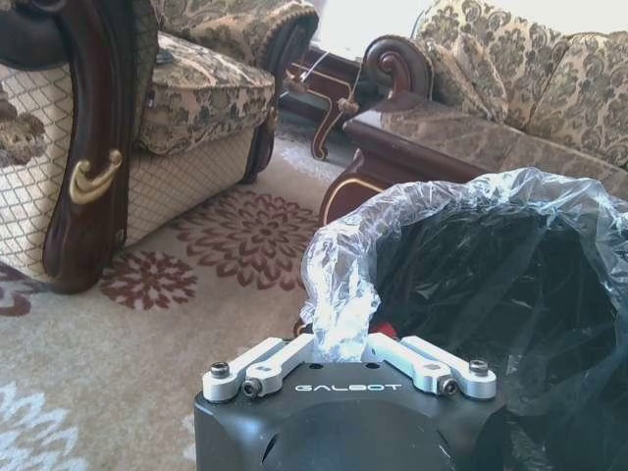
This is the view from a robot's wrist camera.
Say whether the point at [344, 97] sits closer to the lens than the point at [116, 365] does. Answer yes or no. no
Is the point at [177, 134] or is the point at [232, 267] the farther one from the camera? the point at [232, 267]
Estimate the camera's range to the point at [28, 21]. about 19.0 in
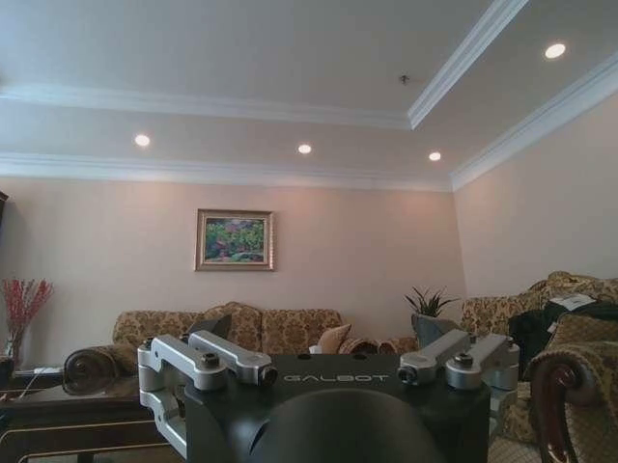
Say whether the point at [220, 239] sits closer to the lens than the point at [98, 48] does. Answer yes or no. no
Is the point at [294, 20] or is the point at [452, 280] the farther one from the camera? the point at [452, 280]
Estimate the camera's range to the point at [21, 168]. about 142.2 in
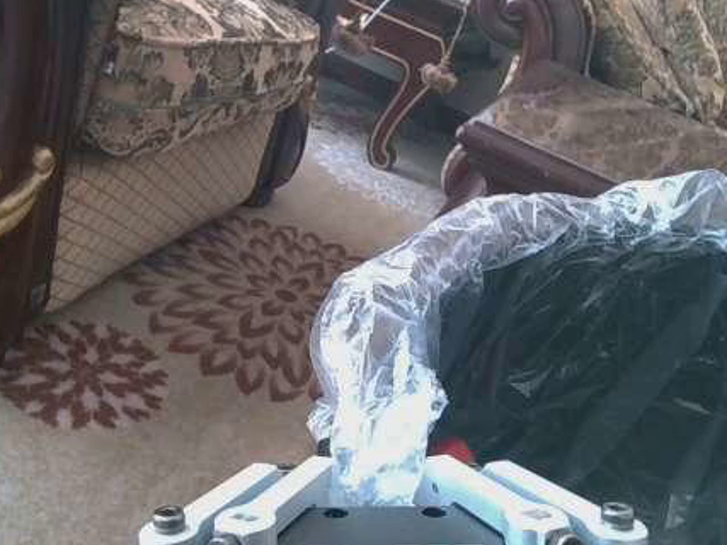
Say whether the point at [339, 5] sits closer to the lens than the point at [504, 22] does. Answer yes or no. yes
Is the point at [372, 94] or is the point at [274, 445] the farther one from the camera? the point at [372, 94]
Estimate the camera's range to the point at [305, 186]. about 65.5 in
